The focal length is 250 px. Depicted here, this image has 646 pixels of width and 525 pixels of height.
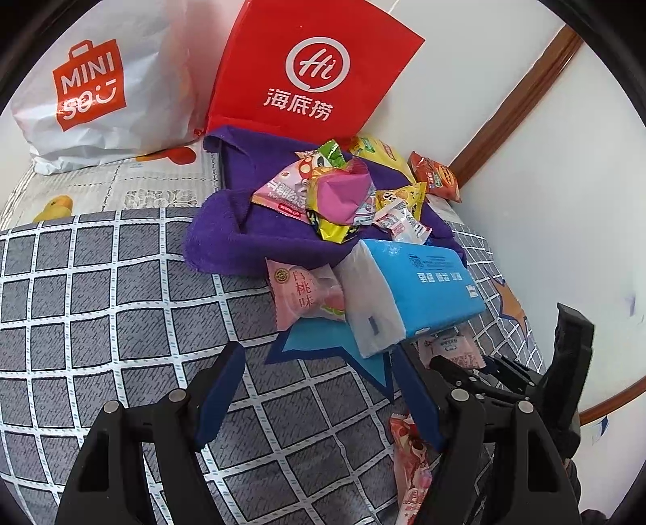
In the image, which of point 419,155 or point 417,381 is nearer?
point 417,381

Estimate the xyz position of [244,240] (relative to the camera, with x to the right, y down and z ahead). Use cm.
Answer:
(-5.2, -2.8, 16.8)

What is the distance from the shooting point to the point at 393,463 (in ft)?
0.49

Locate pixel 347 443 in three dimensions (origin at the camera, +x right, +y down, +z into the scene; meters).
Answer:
(0.021, 0.116, 0.148)

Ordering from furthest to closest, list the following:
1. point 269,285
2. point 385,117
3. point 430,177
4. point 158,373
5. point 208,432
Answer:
1. point 430,177
2. point 385,117
3. point 269,285
4. point 158,373
5. point 208,432

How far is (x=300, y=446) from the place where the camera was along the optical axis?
5.33 inches

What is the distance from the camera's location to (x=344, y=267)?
0.714ft

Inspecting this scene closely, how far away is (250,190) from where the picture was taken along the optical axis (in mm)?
227

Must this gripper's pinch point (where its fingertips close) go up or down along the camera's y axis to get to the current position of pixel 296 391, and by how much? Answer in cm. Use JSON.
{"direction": "down", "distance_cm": 4.1}

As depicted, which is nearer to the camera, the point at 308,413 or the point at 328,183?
the point at 308,413

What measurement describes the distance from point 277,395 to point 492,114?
2.725 ft

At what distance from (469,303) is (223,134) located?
331 mm

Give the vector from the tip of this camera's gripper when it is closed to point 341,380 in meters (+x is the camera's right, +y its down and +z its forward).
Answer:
(0.018, 0.041, 0.048)

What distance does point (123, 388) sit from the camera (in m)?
0.11

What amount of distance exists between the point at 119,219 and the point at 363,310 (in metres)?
0.22

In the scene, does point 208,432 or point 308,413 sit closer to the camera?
point 208,432

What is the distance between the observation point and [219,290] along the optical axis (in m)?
0.18

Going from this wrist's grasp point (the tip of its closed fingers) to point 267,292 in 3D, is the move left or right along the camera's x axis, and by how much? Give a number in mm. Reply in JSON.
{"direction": "left", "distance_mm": 39}

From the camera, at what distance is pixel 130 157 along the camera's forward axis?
0.689ft

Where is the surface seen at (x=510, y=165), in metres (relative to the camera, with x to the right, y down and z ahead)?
(0.553, -0.332, 0.493)

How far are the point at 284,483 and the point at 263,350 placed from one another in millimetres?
94

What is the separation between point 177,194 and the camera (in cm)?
21.2

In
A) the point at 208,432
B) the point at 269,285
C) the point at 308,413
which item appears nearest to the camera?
the point at 208,432

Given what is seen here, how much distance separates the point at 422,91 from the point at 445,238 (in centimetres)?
34.8

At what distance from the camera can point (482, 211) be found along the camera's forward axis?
60.6cm

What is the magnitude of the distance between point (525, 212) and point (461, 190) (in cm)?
23.0

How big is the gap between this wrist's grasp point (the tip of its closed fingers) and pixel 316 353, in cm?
5.6
